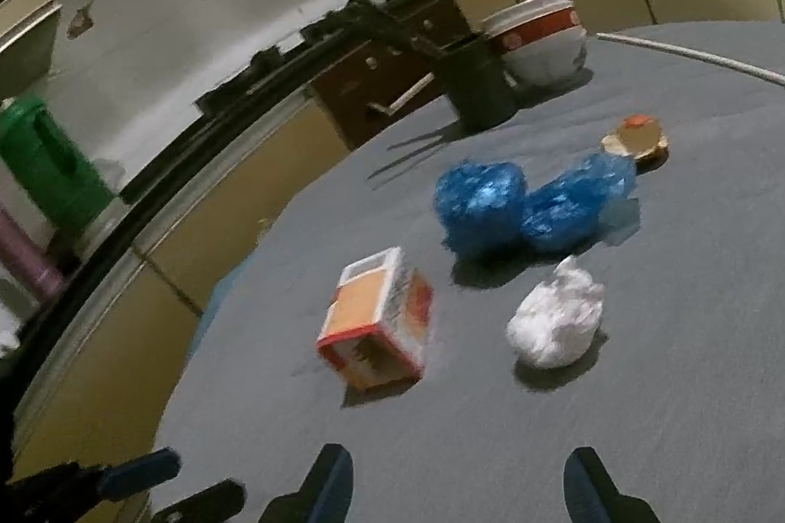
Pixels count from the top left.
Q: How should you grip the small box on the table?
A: Close the jaws gently on two opposite sides so the box isn't crushed.
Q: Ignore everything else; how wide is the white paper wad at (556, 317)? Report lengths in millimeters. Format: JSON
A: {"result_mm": 54}
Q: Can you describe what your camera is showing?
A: A grey-topped table holds a small box, crumpled blue and white wads, a dark container, bowls and a few other items, with a counter and cabinets behind it and gripper parts along the bottom edge.
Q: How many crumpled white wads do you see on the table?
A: There is one crumpled white wad on the table.
